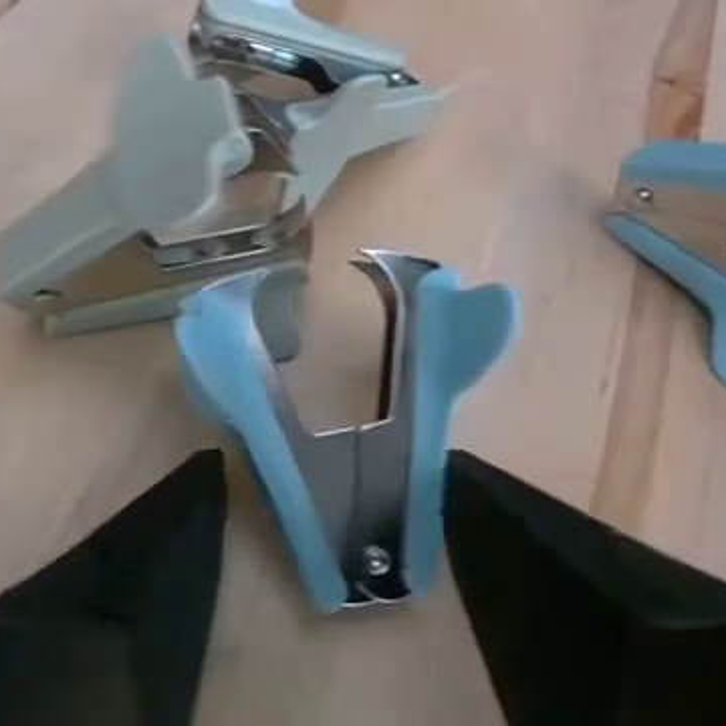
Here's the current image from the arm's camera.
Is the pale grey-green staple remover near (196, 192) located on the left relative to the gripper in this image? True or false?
true
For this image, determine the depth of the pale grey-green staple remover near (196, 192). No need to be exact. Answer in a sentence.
The depth at the pale grey-green staple remover near (196, 192) is 84 millimetres.
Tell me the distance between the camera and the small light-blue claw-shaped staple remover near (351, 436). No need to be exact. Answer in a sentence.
In camera coordinates, the small light-blue claw-shaped staple remover near (351, 436) has a depth of 97 millimetres.
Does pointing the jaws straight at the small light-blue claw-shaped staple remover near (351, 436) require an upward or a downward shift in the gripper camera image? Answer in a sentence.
Pointing the TCP at the small light-blue claw-shaped staple remover near (351, 436) means moving it in the image up.
